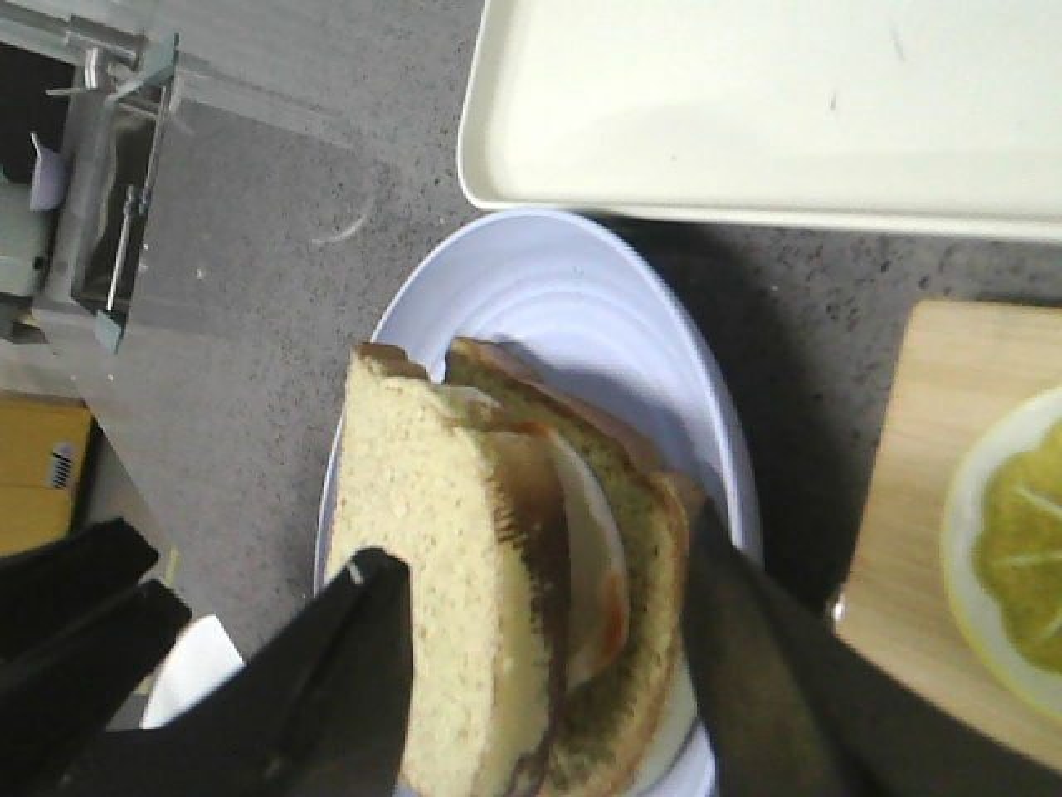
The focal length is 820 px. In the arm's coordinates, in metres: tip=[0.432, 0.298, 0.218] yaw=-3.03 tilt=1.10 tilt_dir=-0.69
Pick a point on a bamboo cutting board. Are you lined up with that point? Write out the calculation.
Bamboo cutting board: pixel (974, 357)
Where the gripper would land if it went straight down: (888, 615)
Offset right in the image ≈ 0.027 m
Offset up in the image ≈ 0.045 m
Image right, in the arm's axes = (cos(yaw), sin(yaw)) = (cos(-3.03), sin(-3.03)) = (-0.994, -0.111)
Image up, in the arm's axes = (-sin(yaw), cos(yaw)) = (0.111, -0.994)
Move = offset right × image right + offset up × image up = 0.027 × (-0.994, -0.111) + 0.045 × (0.111, -0.994) = (-0.022, -0.048) m
Goal = tip + move = (0.432, 0.298) + (-0.022, -0.048) = (0.410, 0.250) m
Distance to move = √((-0.022)² + (-0.048)²) = 0.053 m
Lined up (within 0.02 m)? 0.053 ≥ 0.02, so no
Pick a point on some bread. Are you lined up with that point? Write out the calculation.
Bread: pixel (448, 485)
Where the gripper would land if it went straight down: (888, 615)
Offset right in the image ≈ -0.077 m
Offset up in the image ≈ 0.034 m
Image right, in the arm's axes = (cos(yaw), sin(yaw)) = (cos(-3.03), sin(-3.03)) = (-0.994, -0.111)
Image up, in the arm's axes = (-sin(yaw), cos(yaw)) = (0.111, -0.994)
Move = offset right × image right + offset up × image up = -0.077 × (-0.994, -0.111) + 0.034 × (0.111, -0.994) = (0.080, -0.025) m
Goal = tip + move = (0.432, 0.298) + (0.080, -0.025) = (0.512, 0.273) m
Distance to move = √(0.080² + (-0.025)²) = 0.084 m
Lined up (within 0.02 m)? 0.084 ≥ 0.02, so no
